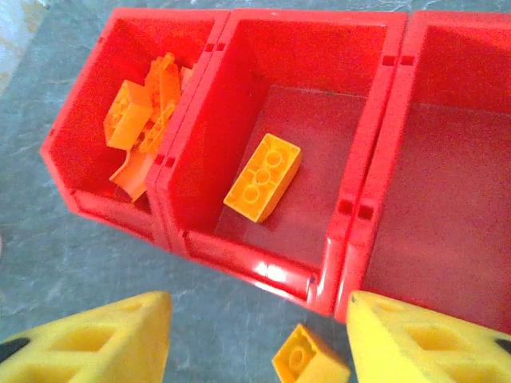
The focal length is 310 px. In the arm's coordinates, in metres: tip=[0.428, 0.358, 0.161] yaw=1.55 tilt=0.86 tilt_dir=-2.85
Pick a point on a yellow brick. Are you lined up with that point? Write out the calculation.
Yellow brick: at (261, 183)
Where the gripper would land if lowered vertically: (316, 305)
Offset right in the picture ≈ -0.039 m
Offset up in the picture ≈ 0.086 m
Picture right, in the arm's axes = (cos(yaw), sin(yaw)) = (cos(1.55), sin(1.55)) = (0.021, 1.000)
Picture up, in the arm's axes = (-sin(yaw), cos(yaw)) = (-1.000, 0.021)
Move = offset right · picture right + offset up · picture up = -0.039 · (0.021, 1.000) + 0.086 · (-1.000, 0.021) = (-0.087, -0.037) m
Goal = tip + move = (0.428, 0.358) + (-0.087, -0.037) = (0.341, 0.321) m
Length of the move = √((-0.087)² + (-0.037)²) = 0.095 m
Lined up (within 0.02 m)? 0.095 ≥ 0.02, so no
